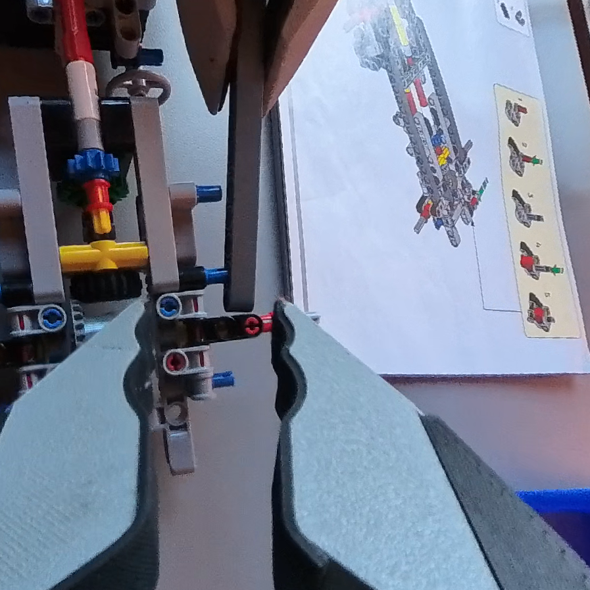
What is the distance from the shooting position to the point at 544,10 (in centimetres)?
39.9

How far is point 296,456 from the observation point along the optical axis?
84 mm

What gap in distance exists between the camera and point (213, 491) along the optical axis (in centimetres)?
18.4

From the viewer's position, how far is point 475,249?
0.969 ft

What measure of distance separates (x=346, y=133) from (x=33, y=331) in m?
0.180

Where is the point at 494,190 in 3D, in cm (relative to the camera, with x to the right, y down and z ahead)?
(10.4, -5.4, 31.7)

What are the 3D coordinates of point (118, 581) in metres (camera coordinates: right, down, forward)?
(-0.023, 0.038, 0.063)

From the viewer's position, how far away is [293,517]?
72 millimetres

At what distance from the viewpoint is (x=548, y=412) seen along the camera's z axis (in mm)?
302

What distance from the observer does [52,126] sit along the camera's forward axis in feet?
0.466

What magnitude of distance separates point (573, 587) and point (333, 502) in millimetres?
31

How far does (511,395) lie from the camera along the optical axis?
0.946 feet

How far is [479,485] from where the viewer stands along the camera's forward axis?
83 mm

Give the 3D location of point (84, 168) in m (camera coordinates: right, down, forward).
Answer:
(-0.056, -0.033, 0.138)
